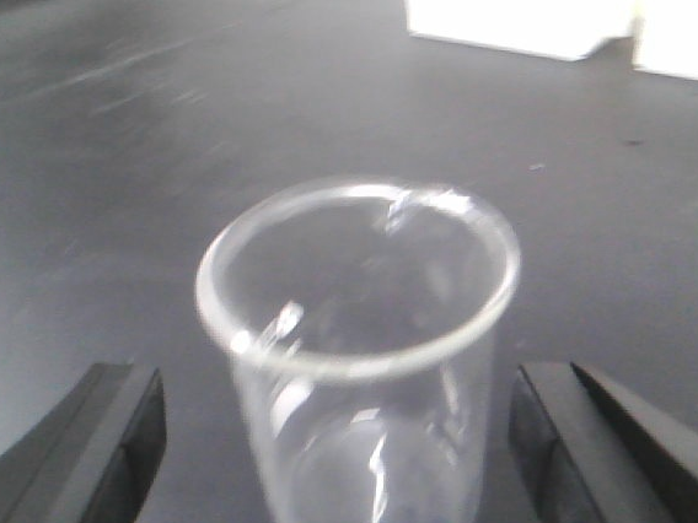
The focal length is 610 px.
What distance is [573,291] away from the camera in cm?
21.6

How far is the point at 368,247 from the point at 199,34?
1.332 ft

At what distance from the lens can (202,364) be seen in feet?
0.642

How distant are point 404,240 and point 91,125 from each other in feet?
0.866

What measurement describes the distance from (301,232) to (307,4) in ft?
1.523

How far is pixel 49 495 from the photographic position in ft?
0.242

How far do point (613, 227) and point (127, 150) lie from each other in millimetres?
247

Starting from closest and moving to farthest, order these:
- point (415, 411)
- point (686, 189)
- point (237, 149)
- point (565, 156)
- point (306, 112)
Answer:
point (415, 411) → point (686, 189) → point (565, 156) → point (237, 149) → point (306, 112)

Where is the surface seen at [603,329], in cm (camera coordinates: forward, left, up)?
(19.9, -8.2, -2.2)

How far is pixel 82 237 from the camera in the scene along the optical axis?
0.855ft

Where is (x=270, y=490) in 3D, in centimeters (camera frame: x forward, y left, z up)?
(15.8, 2.0, -5.9)

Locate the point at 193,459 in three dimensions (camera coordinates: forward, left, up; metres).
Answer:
(0.167, 0.042, -0.054)

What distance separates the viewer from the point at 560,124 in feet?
1.074

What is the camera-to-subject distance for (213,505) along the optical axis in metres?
0.156

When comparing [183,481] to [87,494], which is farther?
[183,481]

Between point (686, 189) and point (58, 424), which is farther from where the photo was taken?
point (686, 189)

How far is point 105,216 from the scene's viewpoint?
0.898ft

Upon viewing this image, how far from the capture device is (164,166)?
312 millimetres

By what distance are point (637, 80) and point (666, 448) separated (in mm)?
336

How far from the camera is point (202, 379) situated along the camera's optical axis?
190mm

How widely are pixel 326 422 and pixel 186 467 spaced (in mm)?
39

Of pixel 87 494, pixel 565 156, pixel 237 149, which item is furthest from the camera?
pixel 237 149
